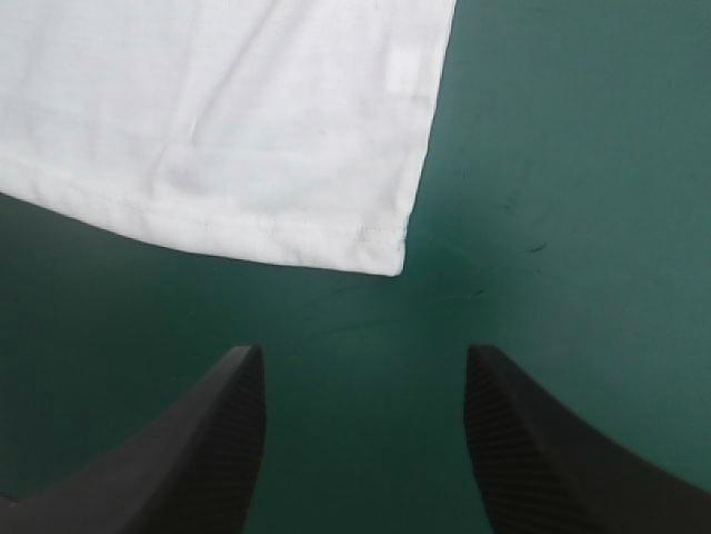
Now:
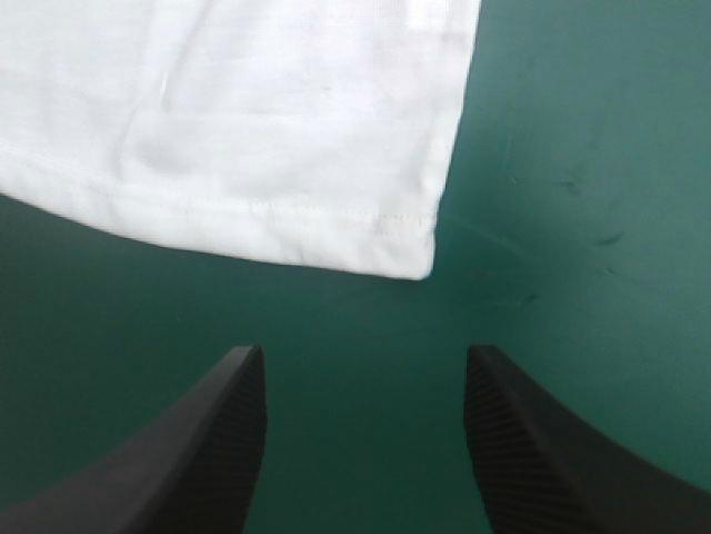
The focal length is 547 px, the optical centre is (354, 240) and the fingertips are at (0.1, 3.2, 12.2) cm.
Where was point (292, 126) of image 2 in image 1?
[295, 159]
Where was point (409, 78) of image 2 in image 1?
[386, 126]
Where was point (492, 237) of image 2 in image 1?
[448, 245]
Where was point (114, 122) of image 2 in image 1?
[150, 154]
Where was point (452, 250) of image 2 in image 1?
[416, 255]
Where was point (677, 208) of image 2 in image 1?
[586, 225]
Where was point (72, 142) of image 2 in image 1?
[113, 169]
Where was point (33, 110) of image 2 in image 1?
[81, 143]
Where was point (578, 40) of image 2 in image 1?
[512, 103]
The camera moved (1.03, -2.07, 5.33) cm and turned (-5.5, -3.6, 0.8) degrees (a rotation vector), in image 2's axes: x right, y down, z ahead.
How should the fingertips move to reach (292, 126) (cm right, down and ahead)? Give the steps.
Match in image 1: (295, 159)
Lens distortion: small
Without the rotation = (295, 159) rotated by (5.5, 3.6, -0.8) degrees = (327, 106)
Parallax in x = 327 − 292 = 35 px
Pixels from centre = 327 − 354 = -27 px
Depth = (focal length × move right − pixels from centre × move ahead) / parallax = (547 × 1.03 − (-27) × 5.33) / 35 = (563.41 − (-143.91)) / 35 = 707.32 / 35 = 20.2 cm
Right of the camera = (x − centre x) × depth / focal length = (292 − 354) × 20.2 / 547 = -2.3 cm
Down from the camera = (y − centre y) × depth / focal length = (126 − 240) × 20.2 / 547 = -4.2 cm
From the fingertips = (right, down, depth) − fingertips = (-2.3, -4.2, 20.2) − (0.1, 3.2, 12.2) = (-2.4, -7.4, 8.0) cm
If I closed now, would that point be between the fingertips? no
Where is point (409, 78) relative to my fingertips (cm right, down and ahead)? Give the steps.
Match in image 1: (386, 126)
Lens distortion: small
Without the rotation = (386, 126) rotated by (5.5, 3.6, -0.8) degrees = (420, 68)
Parallax in x = 420 − 409 = 11 px
Pixels from centre = 420 − 354 = 66 px
Depth = (focal length × move right − pixels from centre × move ahead) / parallax = (547 × 1.03 − 66 × 5.33) / 11 = (563.41 − 351.78) / 11 = 211.63 / 11 = 19.2 cm
Right of the camera = (x − centre x) × depth / focal length = (409 − 354) × 19.2 / 547 = 1.9 cm
Down from the camera = (y − centre y) × depth / focal length = (78 − 240) × 19.2 / 547 = -5.7 cm
From the fingertips = (right, down, depth) − fingertips = (1.9, -5.7, 19.2) − (0.1, 3.2, 12.2) = (1.8, -8.9, 7.0) cm
If I closed now, would that point be between the fingertips? no
